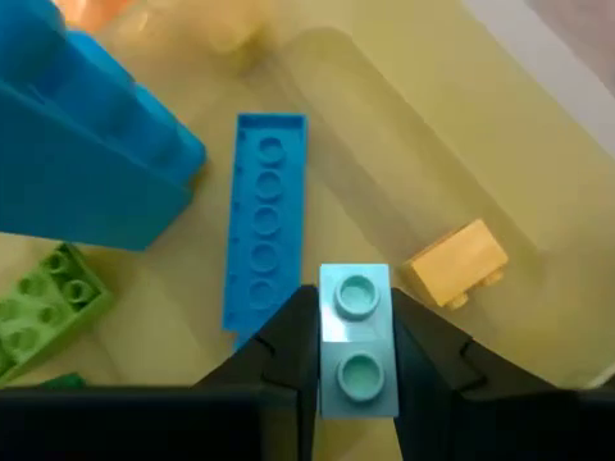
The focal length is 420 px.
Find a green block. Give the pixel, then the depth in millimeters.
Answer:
(23, 314), 180 millimeters

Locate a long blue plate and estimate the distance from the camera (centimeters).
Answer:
(262, 210), 18.1 centimeters

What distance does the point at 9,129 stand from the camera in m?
0.097

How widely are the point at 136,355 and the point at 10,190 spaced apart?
111mm

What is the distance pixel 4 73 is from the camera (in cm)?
8.9

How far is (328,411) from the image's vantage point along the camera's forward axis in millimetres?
86

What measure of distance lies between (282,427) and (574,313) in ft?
0.588

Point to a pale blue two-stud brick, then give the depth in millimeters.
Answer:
(356, 336), 90 millimeters

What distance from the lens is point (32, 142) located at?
0.104m

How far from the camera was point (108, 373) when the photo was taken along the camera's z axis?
196 millimetres

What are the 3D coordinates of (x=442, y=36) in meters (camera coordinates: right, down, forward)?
(0.065, -0.094, 0.201)

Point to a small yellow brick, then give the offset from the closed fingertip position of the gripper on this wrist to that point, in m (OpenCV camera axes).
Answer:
(458, 261), offset (0.045, -0.007, 0.047)

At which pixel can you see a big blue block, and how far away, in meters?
(17, 122), 0.097 meters

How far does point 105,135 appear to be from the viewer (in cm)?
12.6

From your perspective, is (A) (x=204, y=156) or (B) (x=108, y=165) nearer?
(B) (x=108, y=165)

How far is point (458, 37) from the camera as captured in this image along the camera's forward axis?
0.200m

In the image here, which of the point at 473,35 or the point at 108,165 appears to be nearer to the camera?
the point at 108,165

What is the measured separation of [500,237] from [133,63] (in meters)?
0.191

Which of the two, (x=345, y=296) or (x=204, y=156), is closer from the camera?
(x=345, y=296)

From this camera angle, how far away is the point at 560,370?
0.178 metres

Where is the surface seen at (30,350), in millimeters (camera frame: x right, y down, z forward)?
(-119, 52, 180)
